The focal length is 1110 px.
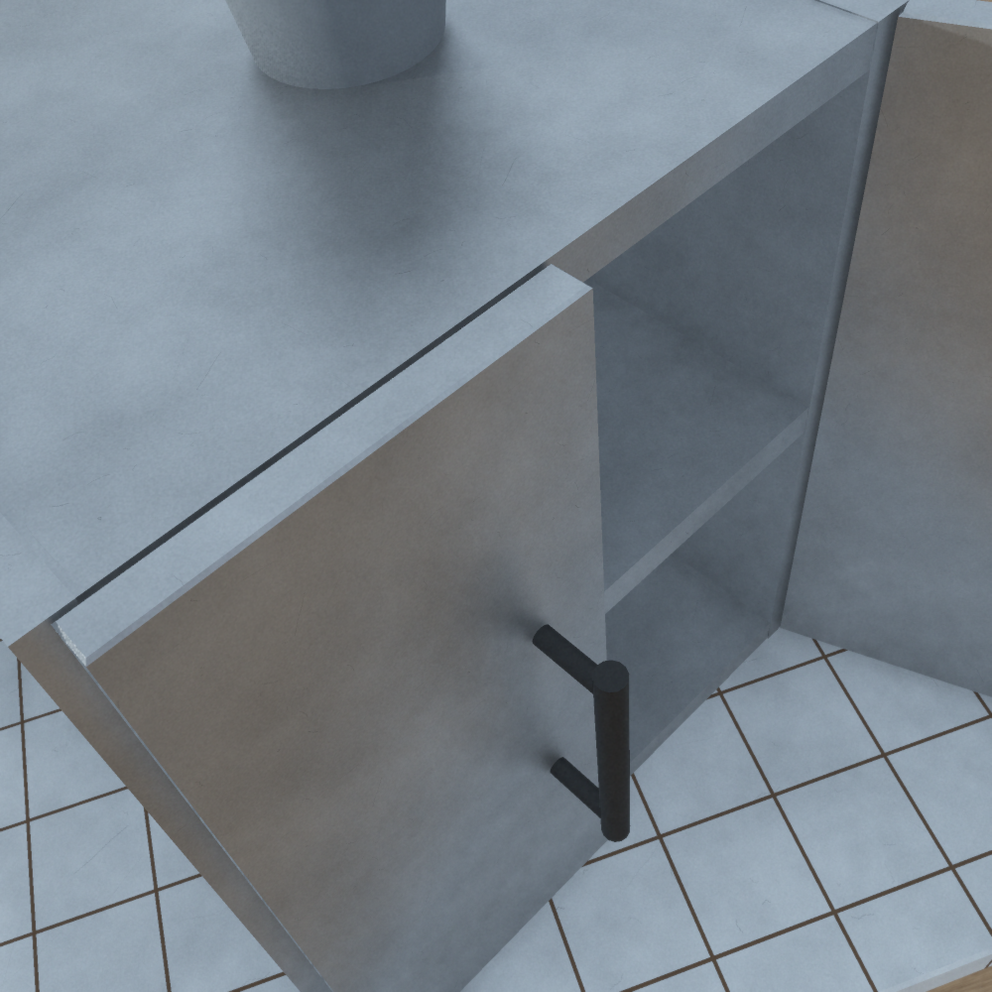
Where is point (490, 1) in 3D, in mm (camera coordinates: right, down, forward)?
(-2, -158, 355)

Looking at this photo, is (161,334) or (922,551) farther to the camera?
(922,551)

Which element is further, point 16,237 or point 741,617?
point 741,617

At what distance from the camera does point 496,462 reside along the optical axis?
0.28m

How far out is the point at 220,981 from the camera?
0.51 meters

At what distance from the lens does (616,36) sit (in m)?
0.34

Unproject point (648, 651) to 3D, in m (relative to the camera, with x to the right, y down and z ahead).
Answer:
(0.079, 0.081, 0.579)

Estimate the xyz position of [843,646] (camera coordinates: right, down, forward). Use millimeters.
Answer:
(181, 78, 581)

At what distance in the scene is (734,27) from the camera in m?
0.33

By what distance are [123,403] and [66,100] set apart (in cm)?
14.0

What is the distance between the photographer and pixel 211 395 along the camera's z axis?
25.6cm

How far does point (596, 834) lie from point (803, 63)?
0.34 m

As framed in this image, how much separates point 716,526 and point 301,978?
29.1 centimetres

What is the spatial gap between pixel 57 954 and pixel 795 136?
48.1cm

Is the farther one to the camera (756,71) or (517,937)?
(517,937)

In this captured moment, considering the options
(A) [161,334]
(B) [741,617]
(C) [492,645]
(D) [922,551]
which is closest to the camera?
(A) [161,334]

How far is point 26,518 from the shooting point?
0.24 m

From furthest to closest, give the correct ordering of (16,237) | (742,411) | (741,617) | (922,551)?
(741,617)
(922,551)
(742,411)
(16,237)

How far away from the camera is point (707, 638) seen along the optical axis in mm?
580

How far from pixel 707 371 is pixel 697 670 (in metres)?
0.17

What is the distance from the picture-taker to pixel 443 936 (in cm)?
44.1

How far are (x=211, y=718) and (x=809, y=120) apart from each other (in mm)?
266

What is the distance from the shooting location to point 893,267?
394 mm
